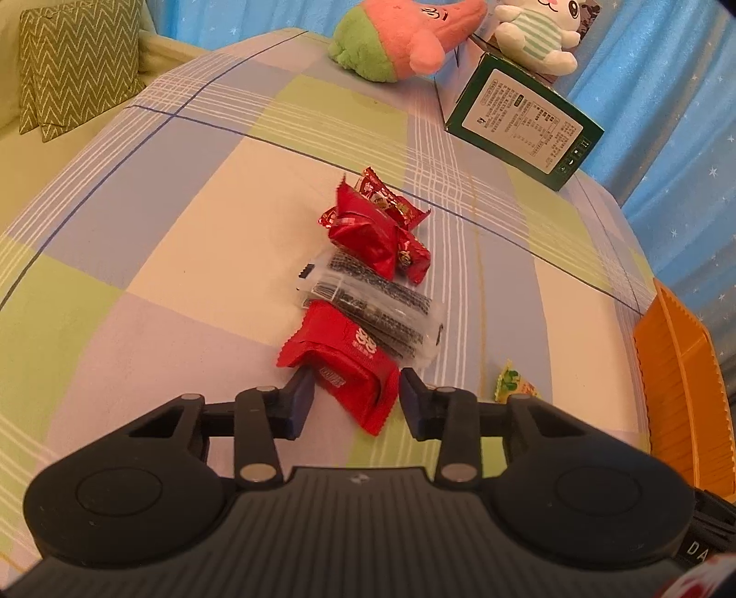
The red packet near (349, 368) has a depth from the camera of 15.1 centimetres.
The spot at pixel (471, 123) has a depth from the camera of 39.6 centimetres.
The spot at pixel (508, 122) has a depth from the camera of 38.3 centimetres.
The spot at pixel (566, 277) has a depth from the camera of 32.5 centimetres.
